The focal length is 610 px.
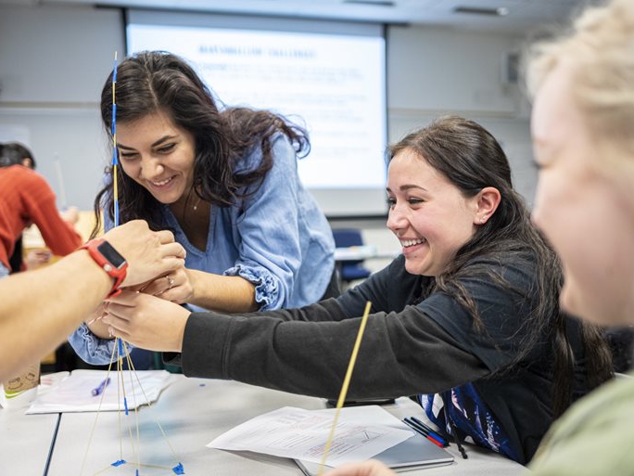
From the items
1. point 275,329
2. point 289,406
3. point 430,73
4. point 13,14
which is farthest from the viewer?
point 430,73

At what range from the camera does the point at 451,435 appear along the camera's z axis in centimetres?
119

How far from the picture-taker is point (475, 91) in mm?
6267

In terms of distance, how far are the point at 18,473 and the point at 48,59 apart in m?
4.79

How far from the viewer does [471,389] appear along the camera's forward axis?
46.5 inches

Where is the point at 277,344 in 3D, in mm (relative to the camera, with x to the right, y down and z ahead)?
(-70, 189, 1082)

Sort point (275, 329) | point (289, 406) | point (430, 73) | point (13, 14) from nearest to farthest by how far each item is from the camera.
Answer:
point (275, 329) < point (289, 406) < point (13, 14) < point (430, 73)

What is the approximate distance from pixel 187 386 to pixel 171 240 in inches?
18.3

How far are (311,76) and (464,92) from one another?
1689 mm

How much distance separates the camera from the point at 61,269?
0.86 m

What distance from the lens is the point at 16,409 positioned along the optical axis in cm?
142

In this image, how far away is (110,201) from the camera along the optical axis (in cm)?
163

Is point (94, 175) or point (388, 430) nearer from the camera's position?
point (388, 430)

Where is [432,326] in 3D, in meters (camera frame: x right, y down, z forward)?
(0.20, 0.15, 1.07)

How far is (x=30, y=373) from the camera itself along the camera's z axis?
1.52 metres

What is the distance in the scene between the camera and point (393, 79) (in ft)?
19.6

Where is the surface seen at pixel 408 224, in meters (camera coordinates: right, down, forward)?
(0.20, -0.03, 1.36)

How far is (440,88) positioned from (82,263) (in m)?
5.69

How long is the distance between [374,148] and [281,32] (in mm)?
1363

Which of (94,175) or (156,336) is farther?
(94,175)

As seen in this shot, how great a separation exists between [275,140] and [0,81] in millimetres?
4293

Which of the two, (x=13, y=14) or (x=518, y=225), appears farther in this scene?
(x=13, y=14)

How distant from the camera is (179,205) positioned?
1.69m
